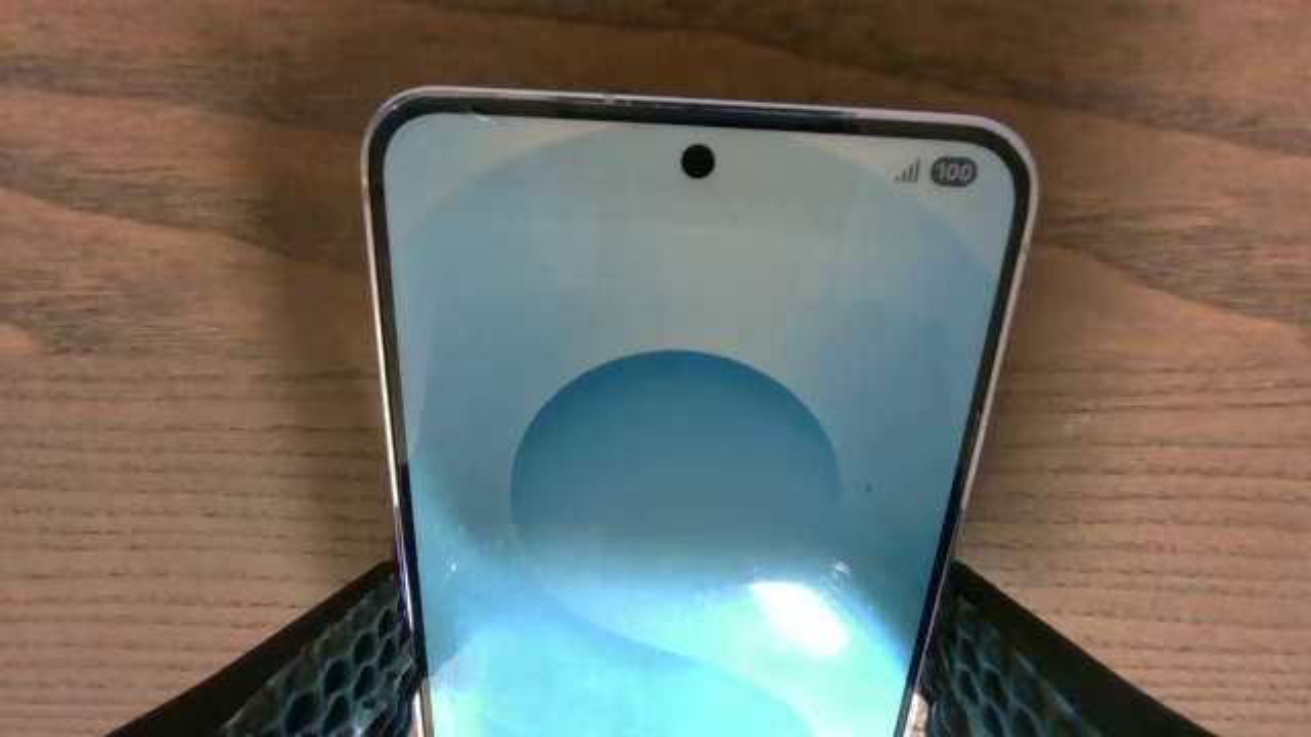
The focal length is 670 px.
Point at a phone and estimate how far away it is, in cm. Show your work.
Location: (693, 279)
Endpoints: (388, 412), (988, 412)
Span in pixels = 988 - 388 = 600 px
Real span ≈ 7.0 cm
Depth = focal length * real span / span in pixels = 670 * 7.0 / 600 = 7.8 cm
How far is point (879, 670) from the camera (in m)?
0.090
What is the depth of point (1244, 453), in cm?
8.7
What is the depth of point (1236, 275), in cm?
7.9
